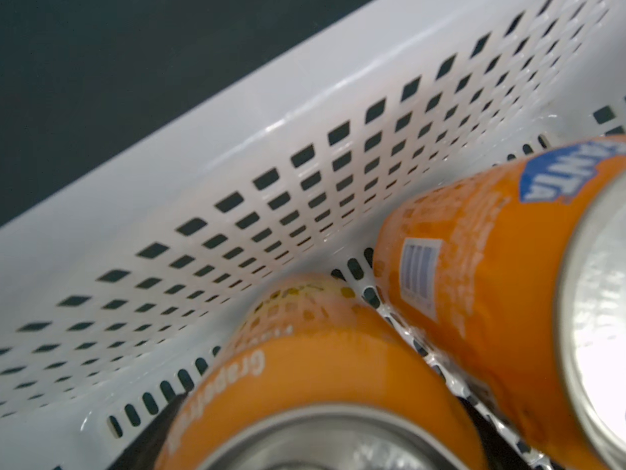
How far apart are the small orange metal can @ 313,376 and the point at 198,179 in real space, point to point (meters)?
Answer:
0.040 meters
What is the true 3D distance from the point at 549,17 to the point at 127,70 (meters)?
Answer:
0.175 meters
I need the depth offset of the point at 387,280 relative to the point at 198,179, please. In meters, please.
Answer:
0.062 meters
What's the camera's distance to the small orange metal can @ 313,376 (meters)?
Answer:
0.061 meters
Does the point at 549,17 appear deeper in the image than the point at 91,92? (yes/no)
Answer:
no
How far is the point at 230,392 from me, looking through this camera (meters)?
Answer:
0.063 meters
